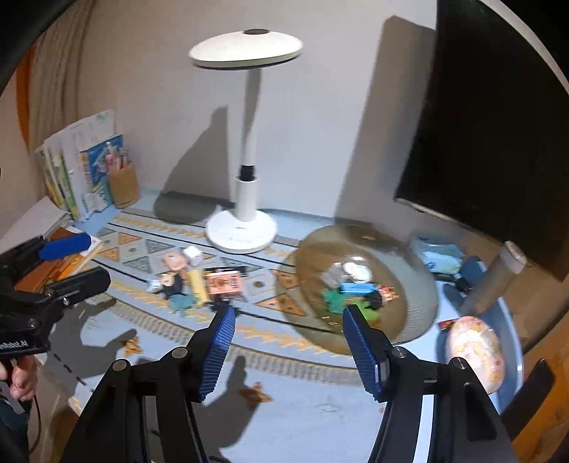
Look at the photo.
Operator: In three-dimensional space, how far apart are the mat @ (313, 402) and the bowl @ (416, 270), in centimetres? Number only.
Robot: 31.7
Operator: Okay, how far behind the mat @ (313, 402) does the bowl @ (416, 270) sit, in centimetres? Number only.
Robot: 14.7
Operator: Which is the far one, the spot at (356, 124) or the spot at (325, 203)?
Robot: spot at (325, 203)
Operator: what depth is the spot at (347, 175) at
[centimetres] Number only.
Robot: 46.3
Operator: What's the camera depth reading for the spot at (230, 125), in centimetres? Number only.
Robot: 43.3
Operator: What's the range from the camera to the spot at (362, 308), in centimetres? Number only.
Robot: 35.3
